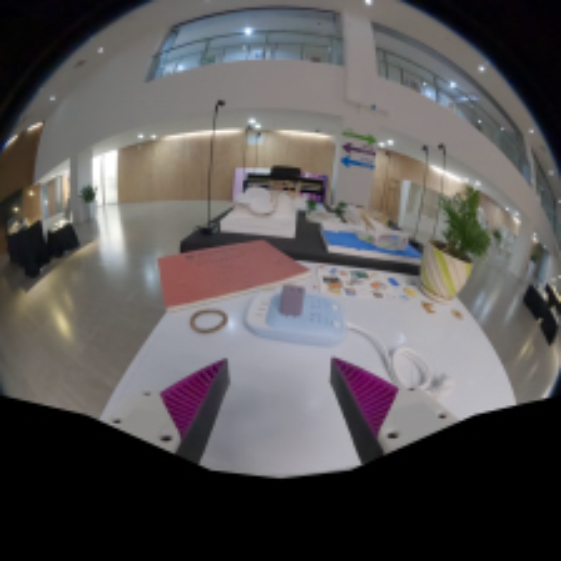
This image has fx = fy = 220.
Q: Say the depth of the surface at (151, 326). Answer in feet. A rough figure will do. Number only.
A: 5
Q: What distance separates the surface at (189, 191) from the camera? Answer in feet. A rough figure will do. Number only.
A: 17
Q: Is the surface at (261, 404) more distant from the camera than 0.4 feet? Answer yes or no.
A: yes
